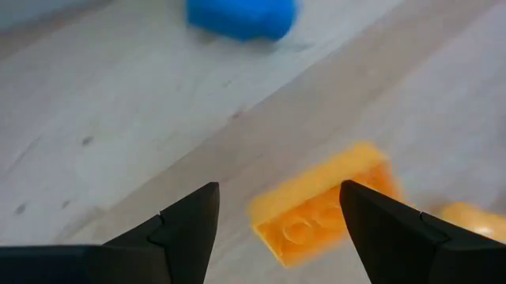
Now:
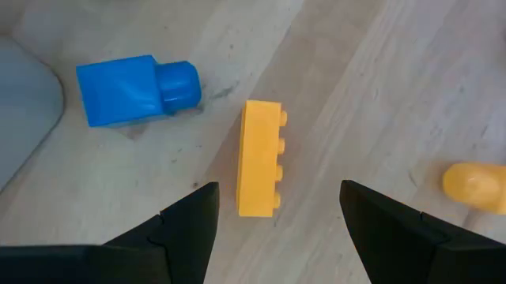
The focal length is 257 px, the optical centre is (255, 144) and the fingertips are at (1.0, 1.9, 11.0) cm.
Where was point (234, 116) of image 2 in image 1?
[301, 68]
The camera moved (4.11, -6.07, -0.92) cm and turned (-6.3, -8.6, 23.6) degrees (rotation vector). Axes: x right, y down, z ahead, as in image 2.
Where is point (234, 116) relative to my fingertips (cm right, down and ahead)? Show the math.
Same point in image 1: (301, 68)
Lens distortion: small
Without the rotation = (301, 68) rotated by (6.3, 8.6, -23.6) degrees = (300, 13)
Disparity in y = 13 - 116 = -103 px
Pixels from centre = 13 - 144 = -131 px
Depth = (focal length * move down - pixels from centre * move ahead) / disparity = (257 * (-6.07) - (-131) * (-0.92)) / (-103) = (-1559.99 - 120.52) / (-103) = -1680.51 / (-103) = 16.3 cm
Right of the camera = (x - centre x) * depth / focal length = (234 - 255) * 16.3 / 257 = -1.3 cm
Down from the camera = (y - centre y) * depth / focal length = (116 - 144) * 16.3 / 257 = -1.8 cm
Offset = (right, down, depth) - fingertips = (-1.3, -1.8, 16.3) - (1.0, 1.9, 11.0) = (-2.3, -3.7, 5.3) cm
Between the fingers? no
